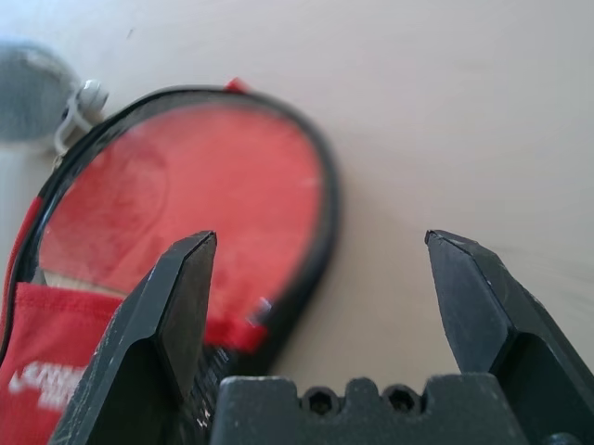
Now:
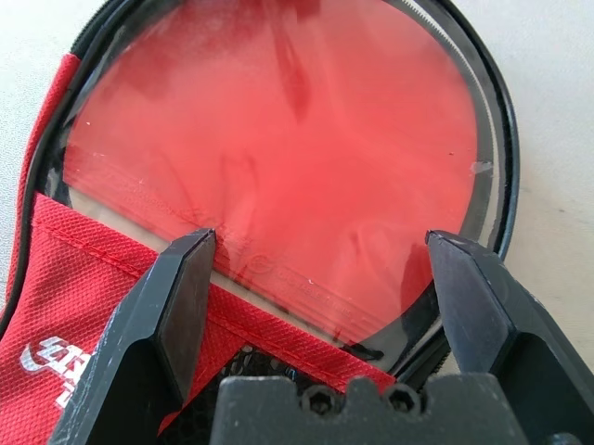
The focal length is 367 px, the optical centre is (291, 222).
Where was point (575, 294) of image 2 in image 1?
[419, 287]
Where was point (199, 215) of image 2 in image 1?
hidden
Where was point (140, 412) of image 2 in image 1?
on the gripper
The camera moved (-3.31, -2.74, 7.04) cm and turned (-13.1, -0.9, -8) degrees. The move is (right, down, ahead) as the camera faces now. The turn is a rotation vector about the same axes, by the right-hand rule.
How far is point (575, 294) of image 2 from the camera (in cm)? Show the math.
In image 1: (419, 287)
Lens distortion: small
Corrected for the turn = (419, 287) rotated by (13.1, 0.9, 8) degrees = (419, 220)
Shift in x = 419 - 575 = -156 px
Pixels from centre = 419 - 291 = 128 px
Depth = (focal length * move right - pixels from centre * move ahead) / shift = (367 * (-3.31) - 128 * 7.04) / (-156) = (-1214.77 - 901.12) / (-156) = -2115.89 / (-156) = 13.6 cm
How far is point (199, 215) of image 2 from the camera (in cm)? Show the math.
In image 1: hidden, so can't triangulate
Depth ~ 13.7 cm
